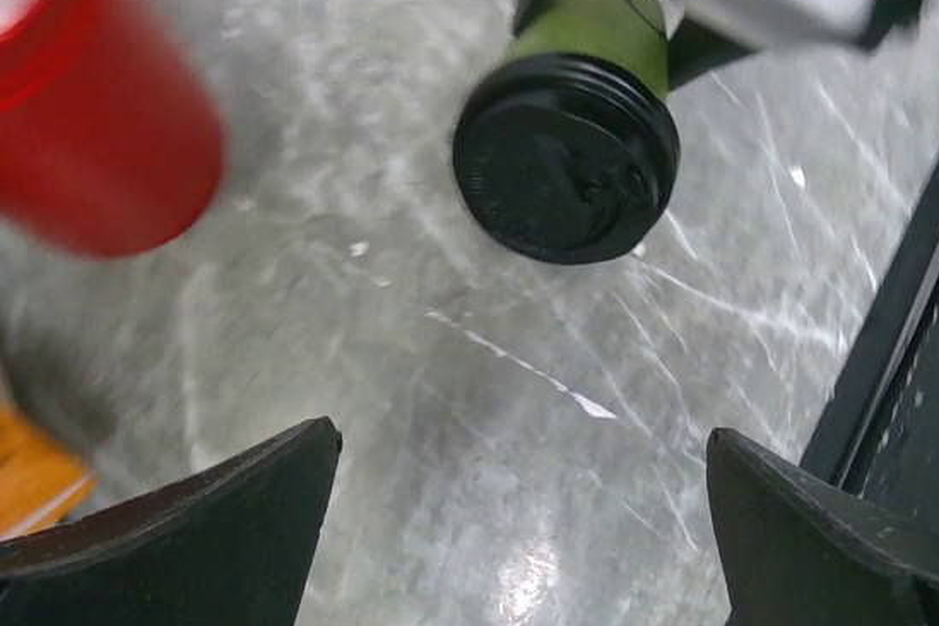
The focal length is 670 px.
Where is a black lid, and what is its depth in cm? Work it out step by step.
Position in the image: (565, 144)
Opposite edges: (458, 129), (671, 187)
Size in the image = √((671 − 458)² + (187 − 129)²) = 221 px
True size ≈ 7.8 cm
Distance = focal length × true size / size in the image = 670 × 7.8 / 221 = 23.6 cm
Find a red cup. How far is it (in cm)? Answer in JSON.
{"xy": [112, 135], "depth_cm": 22.5}
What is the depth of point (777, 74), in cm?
38.2
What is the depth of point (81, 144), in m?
0.22
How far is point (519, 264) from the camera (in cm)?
34.0
